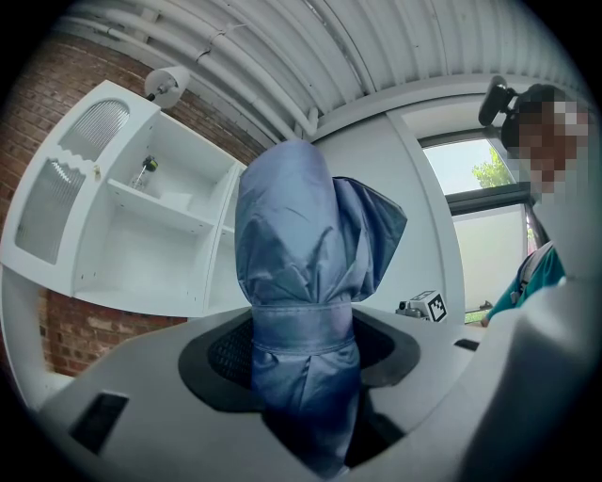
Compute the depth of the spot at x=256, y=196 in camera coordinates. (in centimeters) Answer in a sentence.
The depth is 9.3 cm.
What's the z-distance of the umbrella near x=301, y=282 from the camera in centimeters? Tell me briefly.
7.7 cm from the camera.
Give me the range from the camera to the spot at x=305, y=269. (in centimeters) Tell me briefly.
8.0 cm, roughly.
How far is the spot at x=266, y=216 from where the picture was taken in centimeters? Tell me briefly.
Looks like 8.7 cm.
